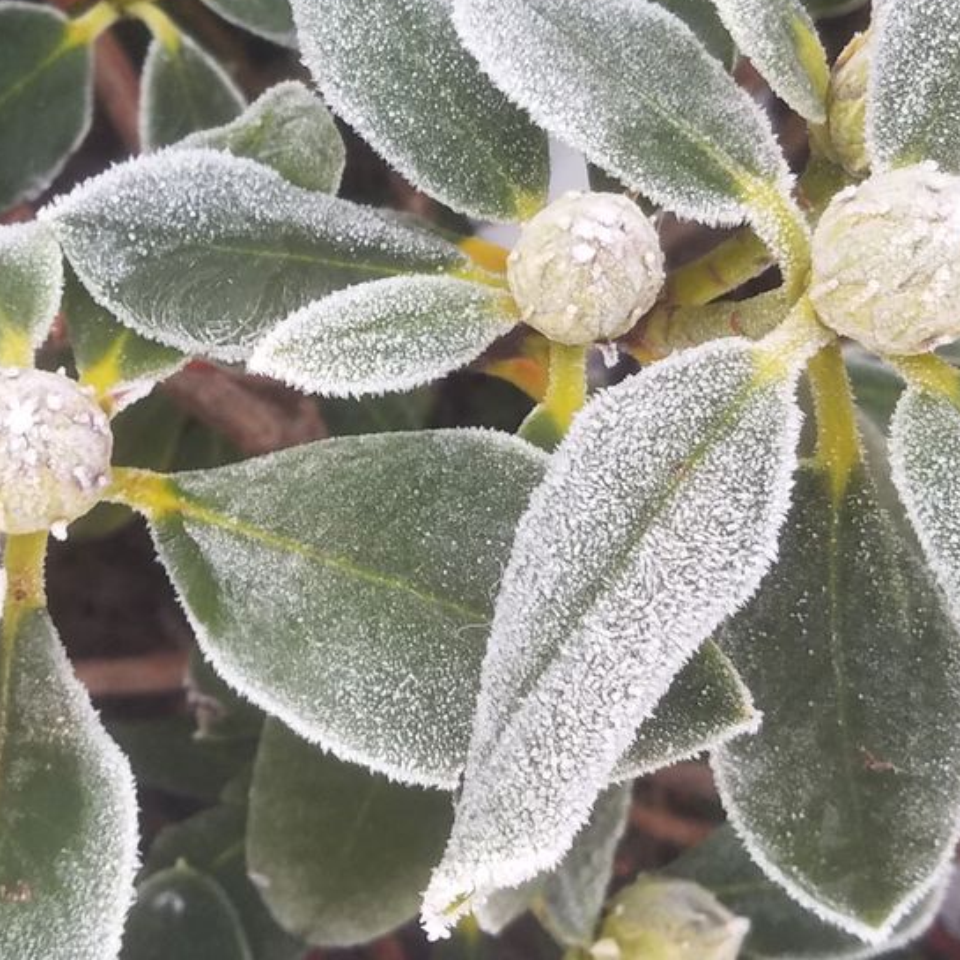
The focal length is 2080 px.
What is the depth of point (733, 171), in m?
0.271
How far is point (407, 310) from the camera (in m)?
0.275
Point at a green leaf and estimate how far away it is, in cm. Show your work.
Location: (613, 598)
Opposite edges: (439, 927), (749, 340)
Size in pixels = sqrt((749 - 439)^2 + (927 - 340)^2) = 664 px
Physical size ≈ 7.5 cm
Depth = focal length * physical size / size in pixels = 2080 * 7.5 / 664 = 23.5 cm
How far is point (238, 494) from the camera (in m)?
0.301
